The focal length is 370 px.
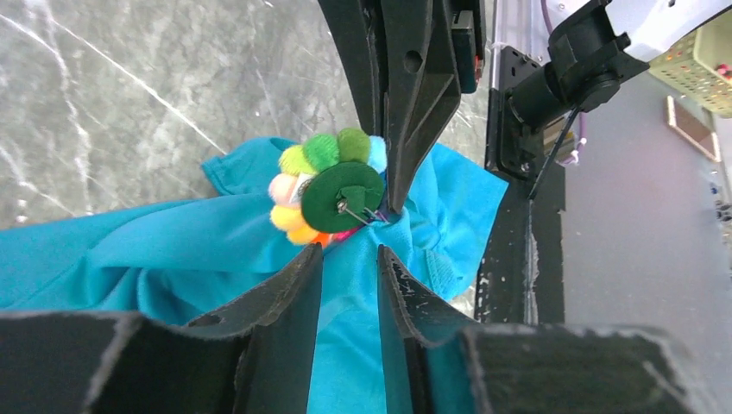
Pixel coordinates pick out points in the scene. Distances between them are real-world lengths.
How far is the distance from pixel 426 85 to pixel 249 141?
6.80 inches

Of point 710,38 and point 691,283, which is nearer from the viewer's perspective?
point 691,283

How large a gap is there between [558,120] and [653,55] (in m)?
0.121

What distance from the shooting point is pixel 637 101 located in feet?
2.109

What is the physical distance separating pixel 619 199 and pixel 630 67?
9.14 inches

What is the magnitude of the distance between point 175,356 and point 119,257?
0.704 ft

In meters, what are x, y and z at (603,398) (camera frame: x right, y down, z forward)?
(0.019, 0.015, 0.030)

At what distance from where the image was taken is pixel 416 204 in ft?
1.027

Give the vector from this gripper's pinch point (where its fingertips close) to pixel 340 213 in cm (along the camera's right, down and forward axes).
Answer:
(-0.6, -1.5, 2.8)

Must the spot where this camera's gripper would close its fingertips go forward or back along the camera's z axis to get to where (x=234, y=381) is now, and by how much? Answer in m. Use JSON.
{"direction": "back", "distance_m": 0.095}

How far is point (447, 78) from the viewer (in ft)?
0.635

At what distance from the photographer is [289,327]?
82mm

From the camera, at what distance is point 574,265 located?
1.439 feet

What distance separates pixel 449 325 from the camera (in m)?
0.072

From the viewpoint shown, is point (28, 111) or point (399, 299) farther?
point (28, 111)

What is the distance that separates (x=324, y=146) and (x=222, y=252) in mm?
112

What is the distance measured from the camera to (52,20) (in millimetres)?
281

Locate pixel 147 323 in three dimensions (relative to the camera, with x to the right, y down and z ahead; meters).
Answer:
(-0.021, 0.011, 0.035)

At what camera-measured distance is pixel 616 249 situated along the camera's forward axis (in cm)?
48.5

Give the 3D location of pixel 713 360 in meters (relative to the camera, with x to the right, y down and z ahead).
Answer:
(0.473, 0.206, 0.501)

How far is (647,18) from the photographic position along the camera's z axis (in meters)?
0.322

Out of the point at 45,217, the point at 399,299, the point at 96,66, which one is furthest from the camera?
the point at 96,66

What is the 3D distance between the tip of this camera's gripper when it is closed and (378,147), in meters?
0.057

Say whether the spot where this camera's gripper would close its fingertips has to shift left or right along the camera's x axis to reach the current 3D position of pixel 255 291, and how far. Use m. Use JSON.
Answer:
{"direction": "left", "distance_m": 0.022}

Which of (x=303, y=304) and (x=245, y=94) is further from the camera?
(x=245, y=94)

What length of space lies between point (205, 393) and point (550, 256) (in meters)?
0.444

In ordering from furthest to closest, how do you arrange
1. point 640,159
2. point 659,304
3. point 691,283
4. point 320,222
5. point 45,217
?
point 640,159 > point 691,283 > point 659,304 > point 45,217 > point 320,222
